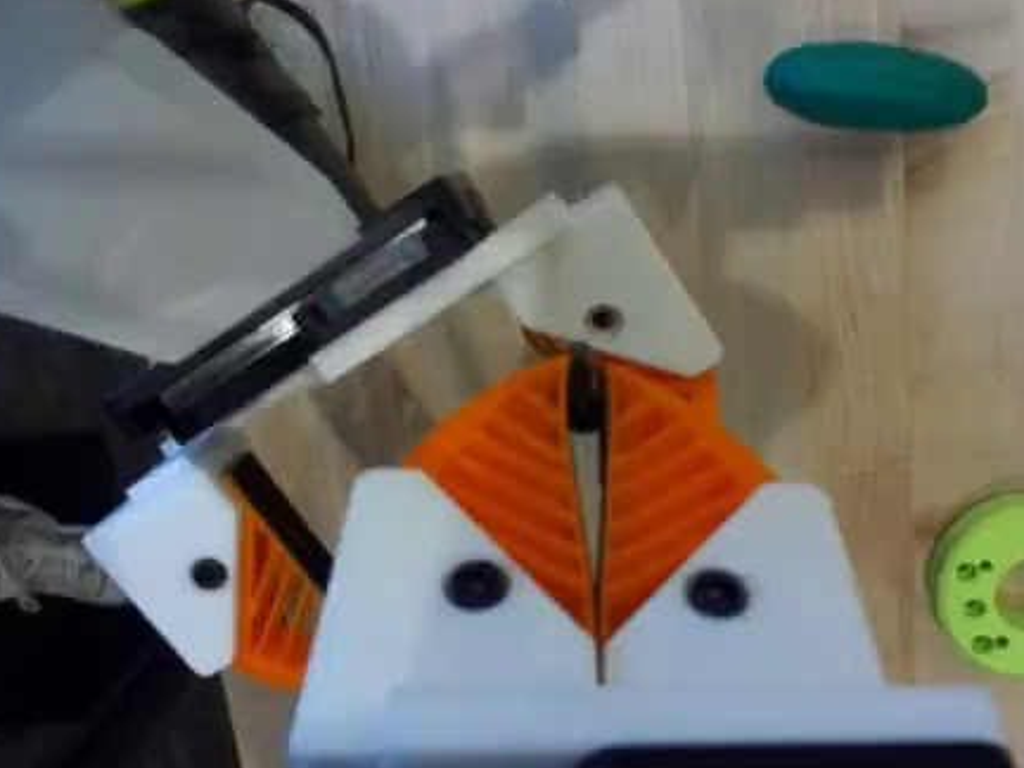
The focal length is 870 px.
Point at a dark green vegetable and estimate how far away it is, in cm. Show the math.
Location: (849, 84)
Edge pixels: (766, 86), (984, 86)
Apparent size = 984 - 766 = 218 px
Actual size ≈ 8.8 cm
Distance from the camera = focal length * actual size / apparent size = 870 * 8.8 / 218 = 35.1 cm
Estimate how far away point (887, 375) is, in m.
0.403
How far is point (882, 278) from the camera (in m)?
0.394
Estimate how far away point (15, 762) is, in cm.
155.5
